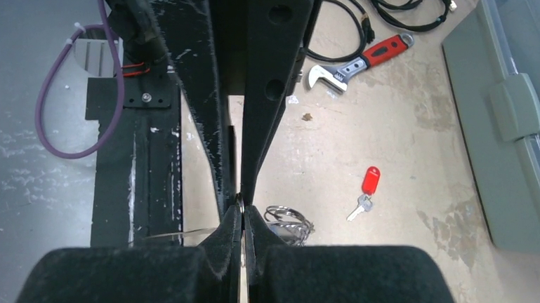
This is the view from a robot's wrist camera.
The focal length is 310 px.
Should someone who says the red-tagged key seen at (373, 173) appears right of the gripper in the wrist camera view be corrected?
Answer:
no
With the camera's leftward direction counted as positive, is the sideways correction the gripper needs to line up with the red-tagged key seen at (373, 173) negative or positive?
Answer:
negative
